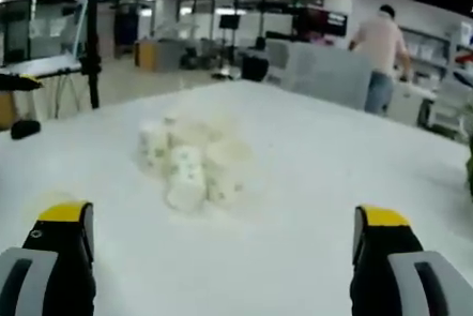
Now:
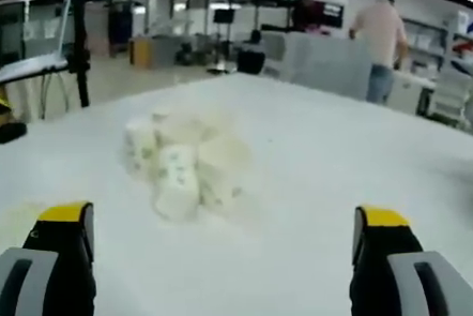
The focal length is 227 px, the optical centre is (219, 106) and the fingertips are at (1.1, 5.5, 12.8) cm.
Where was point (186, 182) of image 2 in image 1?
[195, 178]
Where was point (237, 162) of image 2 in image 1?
[241, 162]
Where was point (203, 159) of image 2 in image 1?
[210, 158]
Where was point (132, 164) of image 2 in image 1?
[145, 162]
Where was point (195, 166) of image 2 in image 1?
[203, 165]
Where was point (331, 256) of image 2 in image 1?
[330, 256]
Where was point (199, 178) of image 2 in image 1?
[206, 175]
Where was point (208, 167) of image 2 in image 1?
[214, 166]
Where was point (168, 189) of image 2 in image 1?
[179, 184]
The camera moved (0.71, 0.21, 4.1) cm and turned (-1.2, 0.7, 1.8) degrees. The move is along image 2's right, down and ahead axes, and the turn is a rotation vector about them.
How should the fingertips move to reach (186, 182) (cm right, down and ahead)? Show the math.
In image 1: (195, 178)
Lens distortion: small
Without the rotation = (195, 178) rotated by (1.2, -0.7, -1.8) degrees = (195, 174)
Disparity in x = 195 - 186 = 9 px, too small to triangulate
Depth by eye ≈ 26.1 cm
Right of the camera ≈ -4.0 cm
Down from the camera ≈ 9.1 cm
Offset = (right, down, depth) - fingertips = (-4.0, 9.1, 26.1) - (1.1, 5.5, 12.8) = (-5.1, 3.6, 13.3) cm
Would the fingertips close on that exact spot? no
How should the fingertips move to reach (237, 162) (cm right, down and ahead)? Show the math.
In image 1: (241, 162)
Lens distortion: small
Without the rotation = (241, 162) rotated by (1.2, -0.7, -1.8) degrees = (240, 156)
Disparity in y = 156 - 162 = -6 px, too small to triangulate
Depth by eye ≈ 26.6 cm
Right of the camera = (x - centre x) · depth / focal length = (237 - 219) · 26.6 / 227 = 2.1 cm
Down from the camera = (y - centre y) · depth / focal length = (162 - 106) · 26.6 / 227 = 6.6 cm
Offset = (right, down, depth) - fingertips = (2.1, 6.6, 26.6) - (1.1, 5.5, 12.8) = (1.0, 1.1, 13.8) cm
Would the fingertips close on that exact spot? no
